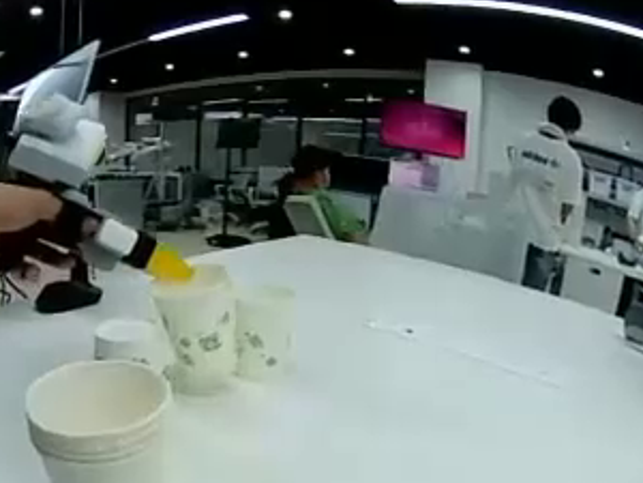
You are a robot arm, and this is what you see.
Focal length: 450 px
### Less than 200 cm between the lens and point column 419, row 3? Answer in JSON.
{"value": false}

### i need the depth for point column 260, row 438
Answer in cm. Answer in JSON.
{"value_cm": 32.9}

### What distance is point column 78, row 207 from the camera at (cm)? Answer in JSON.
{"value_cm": 30.8}

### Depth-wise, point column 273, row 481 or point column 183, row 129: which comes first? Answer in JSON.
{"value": "point column 273, row 481"}

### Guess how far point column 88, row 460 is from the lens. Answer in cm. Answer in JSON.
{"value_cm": 15.3}

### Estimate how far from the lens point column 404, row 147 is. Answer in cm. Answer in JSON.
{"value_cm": 306.2}

